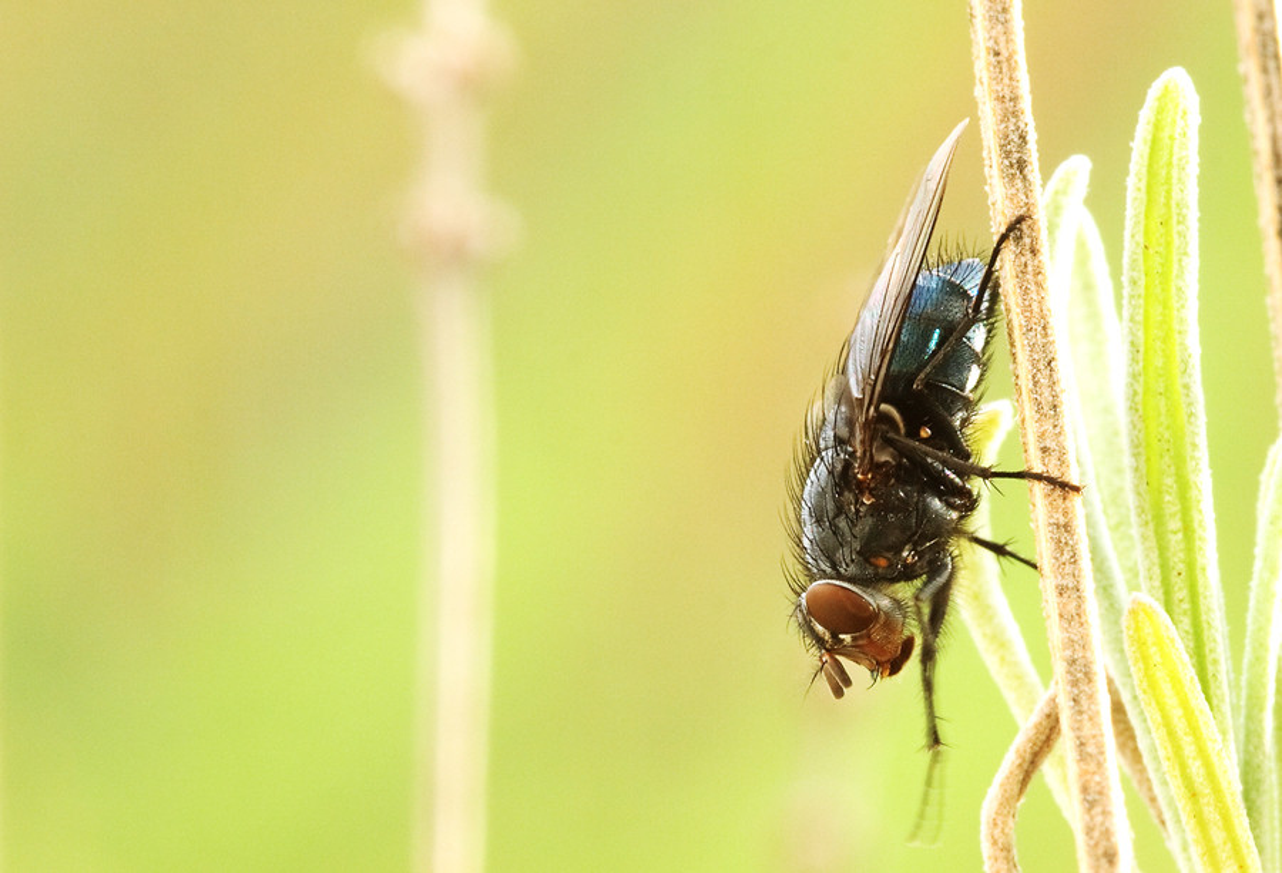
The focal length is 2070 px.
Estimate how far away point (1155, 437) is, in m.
0.033
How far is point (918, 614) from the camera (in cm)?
4.4
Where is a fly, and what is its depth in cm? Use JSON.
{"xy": [899, 457], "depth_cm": 4.5}
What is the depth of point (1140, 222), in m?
0.033
